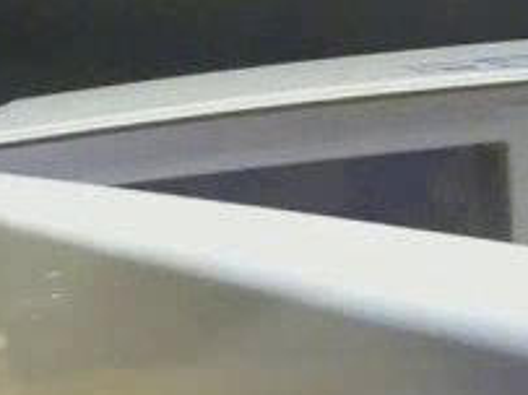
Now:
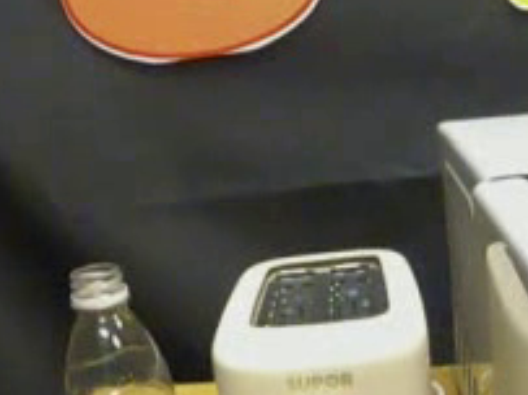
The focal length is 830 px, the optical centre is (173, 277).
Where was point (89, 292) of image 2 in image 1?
out of view
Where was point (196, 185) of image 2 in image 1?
out of view
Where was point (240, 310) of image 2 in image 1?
out of view
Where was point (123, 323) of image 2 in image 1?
out of view
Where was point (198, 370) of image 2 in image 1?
out of view
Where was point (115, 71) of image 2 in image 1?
out of view
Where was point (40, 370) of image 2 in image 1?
out of view
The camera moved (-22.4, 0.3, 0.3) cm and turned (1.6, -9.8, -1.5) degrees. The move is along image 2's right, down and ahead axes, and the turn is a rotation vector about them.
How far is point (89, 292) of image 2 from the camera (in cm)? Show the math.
Match in image 1: out of view, so can't triangulate
Depth by eye ≈ 41.4 cm
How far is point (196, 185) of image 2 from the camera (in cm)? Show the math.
Match in image 1: out of view, so can't triangulate
Depth by eye ≈ 79.0 cm
